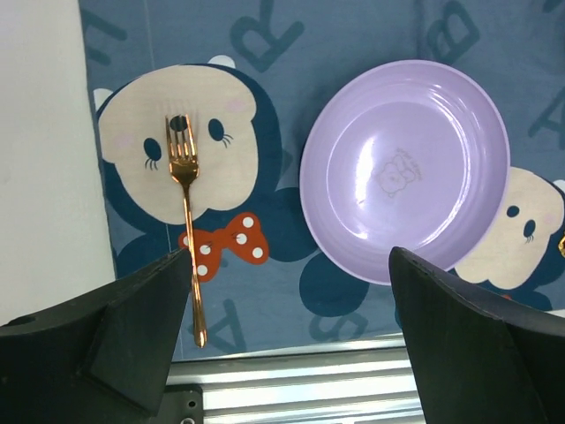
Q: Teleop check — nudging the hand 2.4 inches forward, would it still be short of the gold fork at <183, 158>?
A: yes
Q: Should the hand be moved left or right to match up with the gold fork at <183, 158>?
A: left
